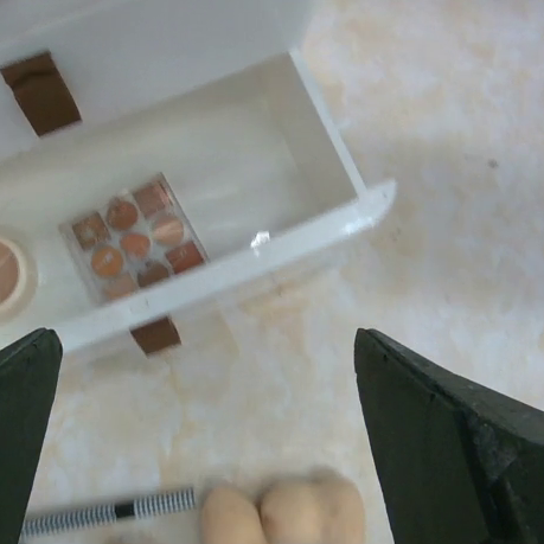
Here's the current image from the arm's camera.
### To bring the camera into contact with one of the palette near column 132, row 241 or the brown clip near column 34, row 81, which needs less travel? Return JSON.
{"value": "the brown clip"}

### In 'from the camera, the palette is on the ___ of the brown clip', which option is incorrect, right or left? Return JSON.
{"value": "left"}

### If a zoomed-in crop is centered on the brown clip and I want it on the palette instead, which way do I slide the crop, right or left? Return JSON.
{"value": "right"}

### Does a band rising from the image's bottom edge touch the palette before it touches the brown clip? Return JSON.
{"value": "yes"}

